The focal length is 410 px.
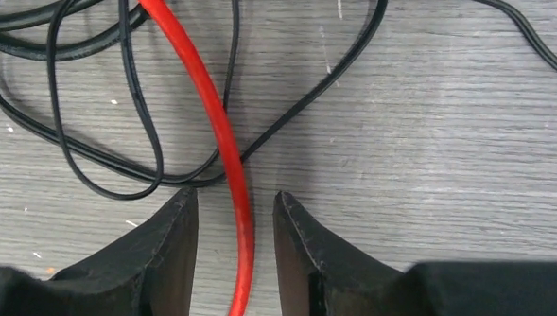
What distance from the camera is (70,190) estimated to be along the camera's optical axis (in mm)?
155

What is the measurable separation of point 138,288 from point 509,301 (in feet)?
0.172

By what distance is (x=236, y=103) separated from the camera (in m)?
0.141

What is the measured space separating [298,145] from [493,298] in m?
0.112

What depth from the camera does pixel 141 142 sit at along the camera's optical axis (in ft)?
0.483

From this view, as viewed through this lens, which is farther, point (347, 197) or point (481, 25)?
point (347, 197)

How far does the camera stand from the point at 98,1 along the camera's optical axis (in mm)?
130

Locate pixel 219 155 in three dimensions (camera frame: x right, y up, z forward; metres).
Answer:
(-0.022, 0.001, 0.148)

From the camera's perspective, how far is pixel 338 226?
15.5 cm

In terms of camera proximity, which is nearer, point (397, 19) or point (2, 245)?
point (397, 19)

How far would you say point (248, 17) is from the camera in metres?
0.131

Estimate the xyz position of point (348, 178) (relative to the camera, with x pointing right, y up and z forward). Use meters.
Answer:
(0.025, -0.007, 0.149)

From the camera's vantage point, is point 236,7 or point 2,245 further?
point 2,245

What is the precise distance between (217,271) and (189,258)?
0.135 feet

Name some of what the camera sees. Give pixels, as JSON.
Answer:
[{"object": "red cable", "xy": [225, 136]}]

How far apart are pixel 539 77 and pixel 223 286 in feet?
0.441

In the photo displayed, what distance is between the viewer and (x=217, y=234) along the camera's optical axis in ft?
0.521

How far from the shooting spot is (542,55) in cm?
13.2
